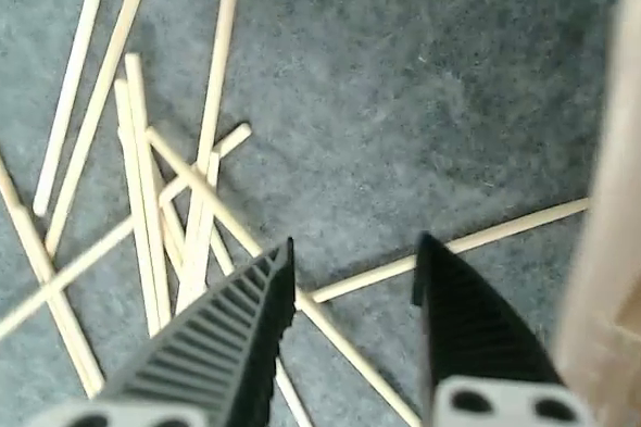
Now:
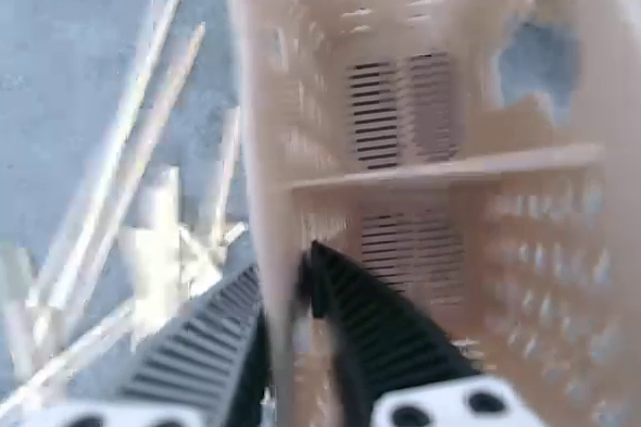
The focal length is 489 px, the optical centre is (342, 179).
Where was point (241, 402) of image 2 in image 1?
on the gripper
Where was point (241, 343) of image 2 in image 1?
on the gripper
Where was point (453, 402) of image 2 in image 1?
on the gripper
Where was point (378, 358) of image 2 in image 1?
on the gripper
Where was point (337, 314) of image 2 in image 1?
on the gripper
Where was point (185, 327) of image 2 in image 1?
on the gripper
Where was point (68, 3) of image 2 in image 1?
out of view
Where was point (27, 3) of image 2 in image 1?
out of view
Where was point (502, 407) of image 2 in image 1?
on the gripper
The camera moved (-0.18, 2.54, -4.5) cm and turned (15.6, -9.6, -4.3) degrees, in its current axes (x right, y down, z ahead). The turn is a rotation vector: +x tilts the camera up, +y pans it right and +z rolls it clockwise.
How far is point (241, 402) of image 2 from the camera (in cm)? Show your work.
Same point in image 1: it moves with the camera, so can't triangulate
Estimated depth ≈ 8.3 cm
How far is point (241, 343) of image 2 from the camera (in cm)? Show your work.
Same point in image 1: it moves with the camera, so can't triangulate
Estimated depth ≈ 9.1 cm
